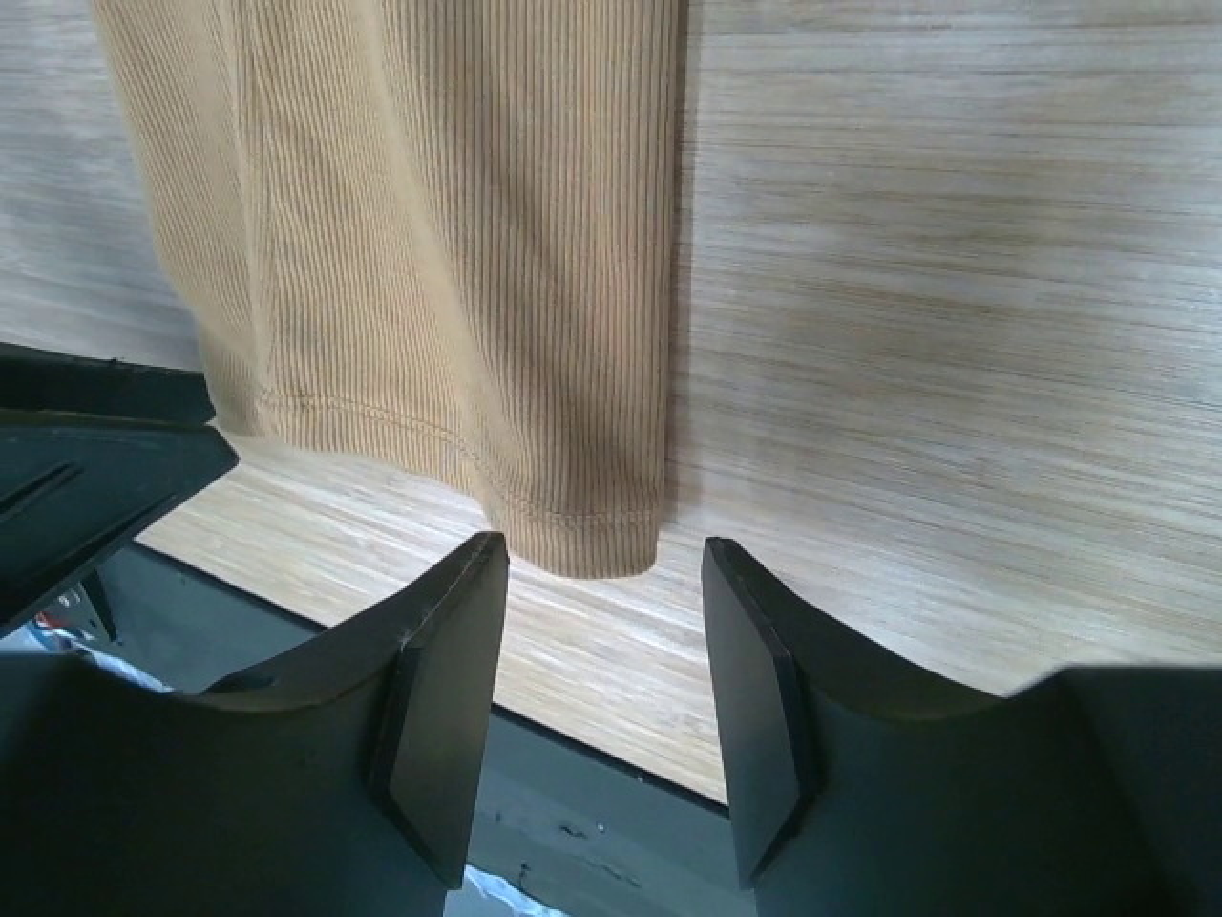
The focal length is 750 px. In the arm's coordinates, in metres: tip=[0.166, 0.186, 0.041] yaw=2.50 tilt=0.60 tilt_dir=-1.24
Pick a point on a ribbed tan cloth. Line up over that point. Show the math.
Ribbed tan cloth: at (413, 195)
Going straight down, the gripper lands at: (650, 494)
Error right in the picture ~ -0.051 m
Error up in the picture ~ 0.059 m
Picture right, in the arm's axes = (cos(yaw), sin(yaw)) = (cos(2.50), sin(2.50)) = (-0.801, 0.598)
Picture up, in the arm's axes = (-sin(yaw), cos(yaw)) = (-0.598, -0.801)
Move = error right * picture right + error up * picture up = -0.051 * (-0.801, 0.598) + 0.059 * (-0.598, -0.801) = (0.006, -0.078) m
New position = tip + move = (0.166, 0.186) + (0.006, -0.078) = (0.172, 0.108) m
Distance to move = sqrt(0.006**2 + (-0.078)**2) = 0.078 m
Lined up before the move (within 0.02 m)? 0.078 >= 0.02, so no
